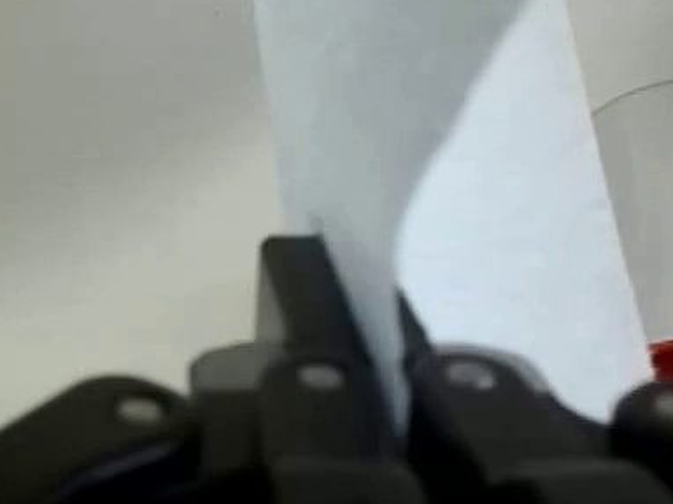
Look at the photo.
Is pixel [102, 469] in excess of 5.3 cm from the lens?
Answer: Yes
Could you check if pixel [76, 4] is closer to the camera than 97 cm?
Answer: Yes
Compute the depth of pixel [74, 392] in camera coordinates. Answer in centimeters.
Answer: Looking through the camera, pixel [74, 392] is about 12.1 cm away.
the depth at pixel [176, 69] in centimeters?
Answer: In this image, the depth of pixel [176, 69] is roughly 45.4 cm.
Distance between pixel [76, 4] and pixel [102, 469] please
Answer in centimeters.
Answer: Pixel [102, 469] lies at a distance from pixel [76, 4] of about 34.4 cm.
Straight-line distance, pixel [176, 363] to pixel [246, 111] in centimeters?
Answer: The estimated distance from pixel [246, 111] to pixel [176, 363] is 18.0 cm.
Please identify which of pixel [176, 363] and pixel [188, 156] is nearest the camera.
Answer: Of pixel [176, 363] and pixel [188, 156], nearest the camera position is pixel [188, 156].
